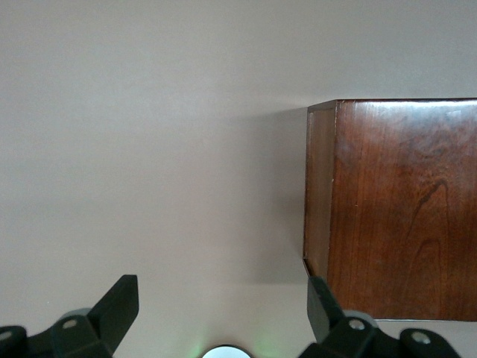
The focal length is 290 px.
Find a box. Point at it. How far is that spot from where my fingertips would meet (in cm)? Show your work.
Where the fingertips would meet: at (222, 291), depth ≈ 16.4 cm
Box: at (402, 209), depth ≈ 42.1 cm
Forward = object depth − fingertip depth = 42.1 − 16.4 = 25.7 cm
Right of the fingertips ≈ 24.8 cm
Down from the fingertips ≈ -2.3 cm
Distance = √(forward² + right² + down²) = √(25.7² + 24.8² + (-2.3)²) = 35.8 cm
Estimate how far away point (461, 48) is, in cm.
56.7
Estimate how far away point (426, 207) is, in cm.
41.9
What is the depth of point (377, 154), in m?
0.407
